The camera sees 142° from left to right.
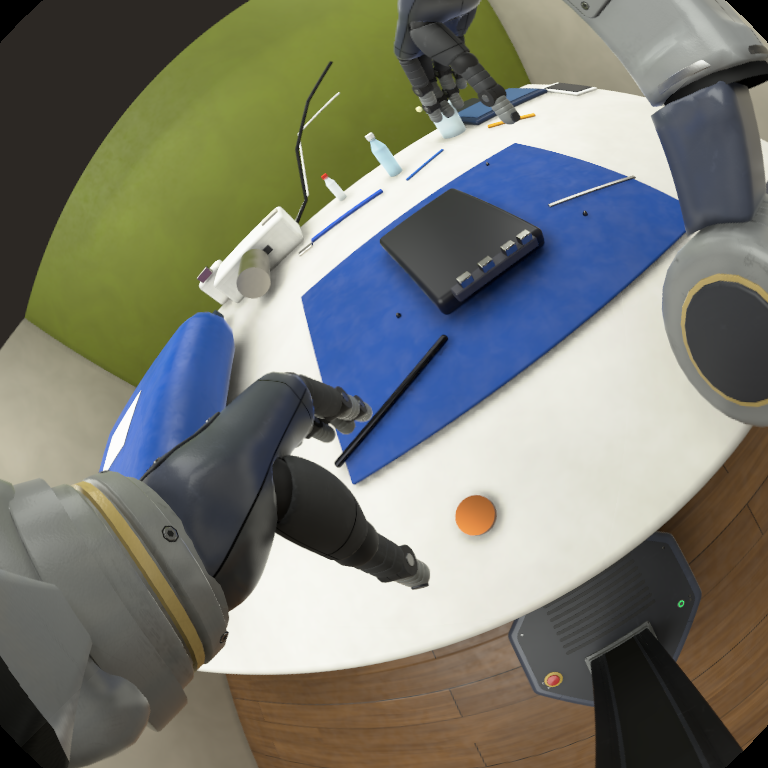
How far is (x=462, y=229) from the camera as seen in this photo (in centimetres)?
49.8

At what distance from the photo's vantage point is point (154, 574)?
1.60 inches

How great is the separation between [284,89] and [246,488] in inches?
77.90

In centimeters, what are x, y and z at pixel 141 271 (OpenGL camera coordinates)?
(-157.5, 73.1, -148.5)

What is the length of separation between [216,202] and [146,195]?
0.46m

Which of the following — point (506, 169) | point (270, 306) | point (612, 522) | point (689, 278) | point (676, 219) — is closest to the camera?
point (689, 278)

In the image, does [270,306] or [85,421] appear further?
[85,421]

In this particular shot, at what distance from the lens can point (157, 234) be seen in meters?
1.38

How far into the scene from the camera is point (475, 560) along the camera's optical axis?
12.01 inches

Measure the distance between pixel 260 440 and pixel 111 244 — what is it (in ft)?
7.31

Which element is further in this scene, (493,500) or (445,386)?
(445,386)

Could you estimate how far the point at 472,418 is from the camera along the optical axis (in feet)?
1.29

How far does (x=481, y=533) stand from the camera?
0.31m

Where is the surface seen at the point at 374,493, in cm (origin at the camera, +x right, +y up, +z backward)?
(-1.3, -15.5, -42.0)

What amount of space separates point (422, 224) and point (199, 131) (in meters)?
1.60

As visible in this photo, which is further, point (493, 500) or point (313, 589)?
point (313, 589)

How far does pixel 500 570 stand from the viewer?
284 mm

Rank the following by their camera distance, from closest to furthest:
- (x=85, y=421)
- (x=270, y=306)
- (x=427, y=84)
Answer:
(x=427, y=84), (x=270, y=306), (x=85, y=421)

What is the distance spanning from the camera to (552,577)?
250 millimetres

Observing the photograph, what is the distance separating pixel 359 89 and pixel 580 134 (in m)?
1.38

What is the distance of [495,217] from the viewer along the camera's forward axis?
46.6 cm

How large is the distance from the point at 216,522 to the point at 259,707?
2.09 m

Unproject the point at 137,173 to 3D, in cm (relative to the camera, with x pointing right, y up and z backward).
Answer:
(-140.7, 120.2, -107.0)
